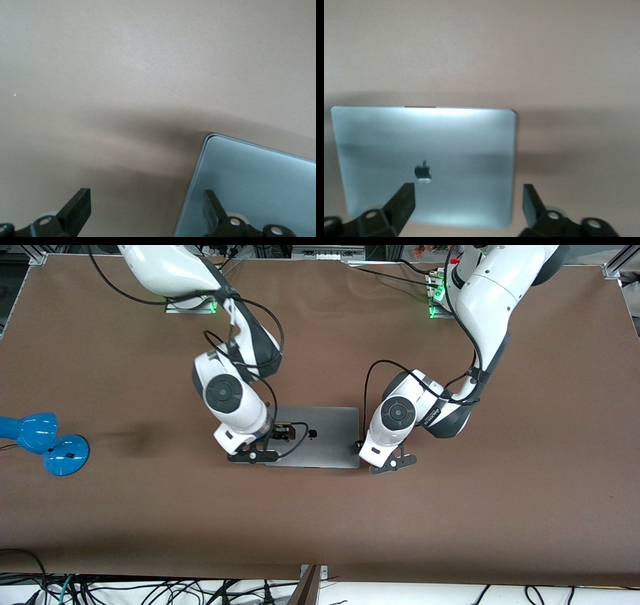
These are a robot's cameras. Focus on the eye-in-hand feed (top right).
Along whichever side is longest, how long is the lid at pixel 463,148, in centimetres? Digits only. 31.2
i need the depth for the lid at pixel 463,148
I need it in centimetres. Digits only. 31.6
